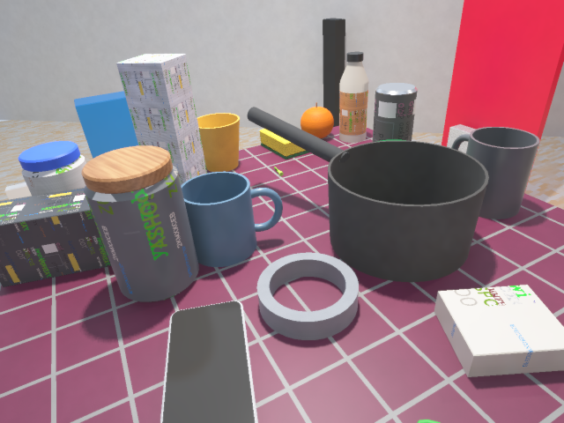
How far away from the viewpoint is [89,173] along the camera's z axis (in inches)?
13.64

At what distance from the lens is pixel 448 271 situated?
0.41m

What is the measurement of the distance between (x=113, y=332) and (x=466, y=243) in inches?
14.61

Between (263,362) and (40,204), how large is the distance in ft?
1.04

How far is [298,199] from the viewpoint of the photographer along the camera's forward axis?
0.58 meters

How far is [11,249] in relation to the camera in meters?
0.42

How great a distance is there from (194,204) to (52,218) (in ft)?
0.52

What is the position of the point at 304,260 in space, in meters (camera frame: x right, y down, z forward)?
(0.024, 0.053, 0.416)

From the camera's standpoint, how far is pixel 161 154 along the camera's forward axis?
374 mm

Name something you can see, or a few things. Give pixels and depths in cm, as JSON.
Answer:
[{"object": "mug", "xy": [225, 220], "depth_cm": 42.1}, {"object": "box", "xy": [500, 330], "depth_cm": 31.4}]

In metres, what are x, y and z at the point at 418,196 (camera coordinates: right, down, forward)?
(0.186, -0.020, 0.525)

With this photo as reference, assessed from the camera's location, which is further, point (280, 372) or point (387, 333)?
point (387, 333)

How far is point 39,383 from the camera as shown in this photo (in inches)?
13.03

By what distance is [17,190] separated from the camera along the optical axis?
68.62 inches

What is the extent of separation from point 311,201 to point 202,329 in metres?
0.27

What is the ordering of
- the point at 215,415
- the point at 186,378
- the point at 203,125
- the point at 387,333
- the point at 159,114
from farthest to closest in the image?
the point at 203,125 → the point at 159,114 → the point at 387,333 → the point at 186,378 → the point at 215,415

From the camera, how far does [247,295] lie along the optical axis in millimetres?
408

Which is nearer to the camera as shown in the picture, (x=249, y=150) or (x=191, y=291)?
(x=191, y=291)
